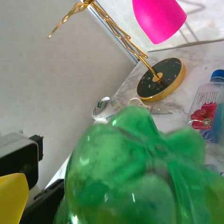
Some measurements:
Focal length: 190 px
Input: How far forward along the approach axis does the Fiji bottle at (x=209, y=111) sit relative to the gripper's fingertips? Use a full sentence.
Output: Along where the gripper points, the separation between its tips and the Fiji bottle at (x=209, y=111) is 21.0 centimetres.
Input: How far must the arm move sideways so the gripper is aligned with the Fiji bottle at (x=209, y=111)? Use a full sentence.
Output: The arm's lateral step to align the jaws with the Fiji bottle at (x=209, y=111) is 15.7 centimetres to the right.
